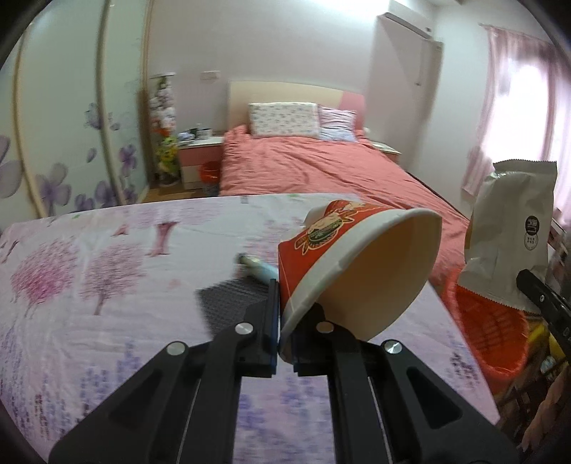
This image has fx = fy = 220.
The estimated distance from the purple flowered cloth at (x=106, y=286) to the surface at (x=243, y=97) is 80.6 in.
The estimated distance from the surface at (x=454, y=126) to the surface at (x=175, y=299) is 123.3 in.
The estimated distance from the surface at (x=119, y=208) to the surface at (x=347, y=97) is 92.8 in.
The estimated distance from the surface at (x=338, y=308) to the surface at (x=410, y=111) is 123.5 in.
